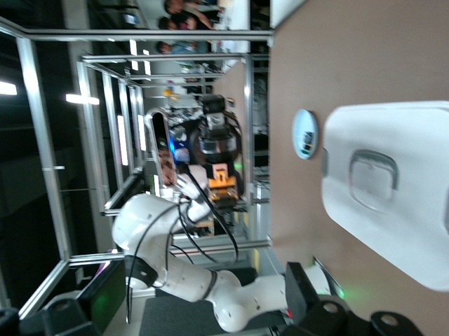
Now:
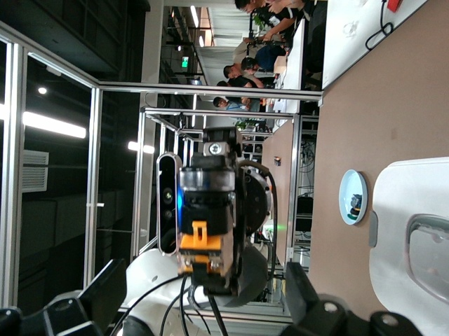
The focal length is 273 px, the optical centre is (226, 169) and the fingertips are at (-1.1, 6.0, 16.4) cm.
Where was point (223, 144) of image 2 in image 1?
[220, 114]
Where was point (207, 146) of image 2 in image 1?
[209, 117]
